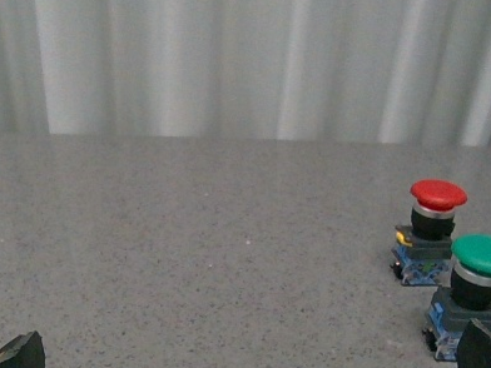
Question: how far is the green-capped pushbutton at (490, 257) away from the gripper tips
Report lengths in inches. Roughly is fine.
Answer: 9 in

Question: What lateral offset do the fingertips have to make up to be aligned with the red-capped pushbutton at (437, 194) in inches? Roughly is fine.
Answer: right by 6 in

Question: What is the forward (approach-axis) distance from the jaw tips to the red-capped pushbutton at (437, 194) in inches? Roughly is fine.
Answer: 10 in

